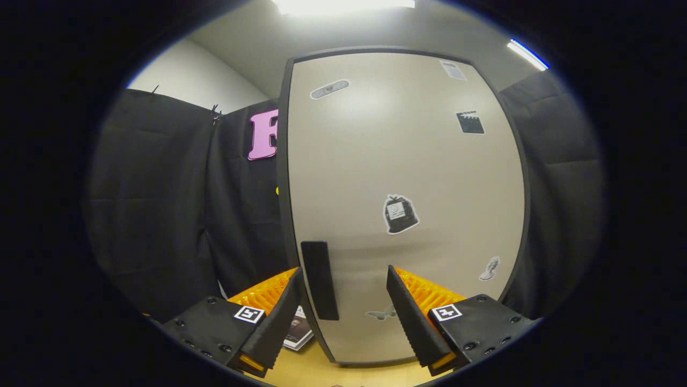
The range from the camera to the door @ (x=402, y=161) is 7.3 in.
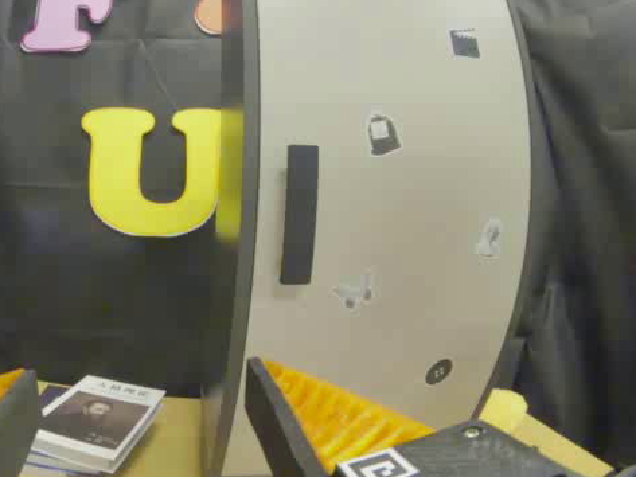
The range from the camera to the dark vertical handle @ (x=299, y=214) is 16.9 in.
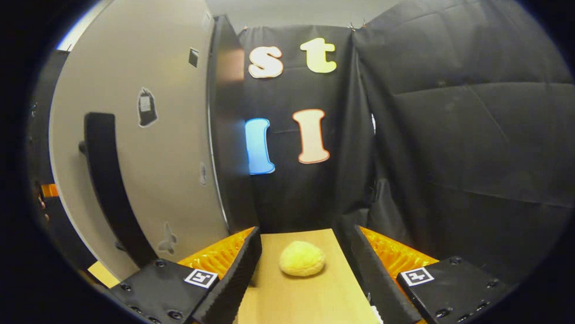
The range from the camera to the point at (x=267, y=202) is 35.9 in.
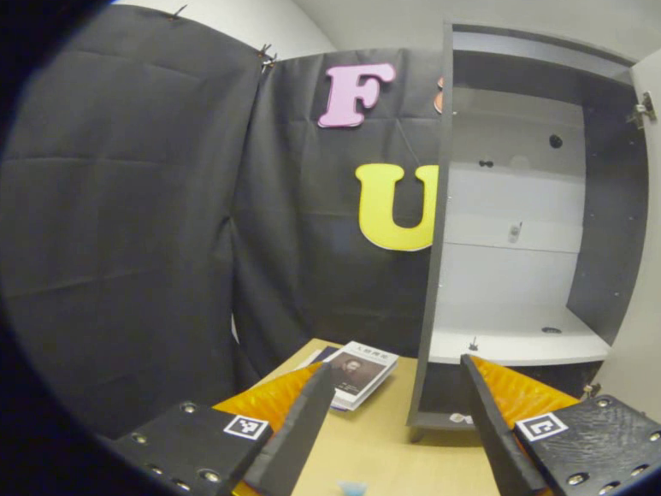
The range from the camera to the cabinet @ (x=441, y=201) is 13.7 in.
